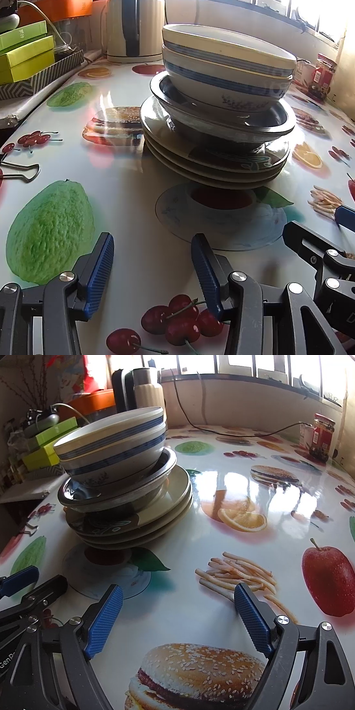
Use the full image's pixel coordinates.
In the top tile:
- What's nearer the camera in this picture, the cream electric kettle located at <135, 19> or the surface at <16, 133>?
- the surface at <16, 133>
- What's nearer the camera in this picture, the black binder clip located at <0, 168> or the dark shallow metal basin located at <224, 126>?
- the dark shallow metal basin
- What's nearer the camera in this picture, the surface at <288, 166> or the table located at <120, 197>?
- the table located at <120, 197>
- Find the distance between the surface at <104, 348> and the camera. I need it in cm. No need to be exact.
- 7 cm
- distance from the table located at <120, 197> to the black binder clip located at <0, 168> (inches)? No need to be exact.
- 6 in
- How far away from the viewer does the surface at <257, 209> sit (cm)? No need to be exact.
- 15 cm
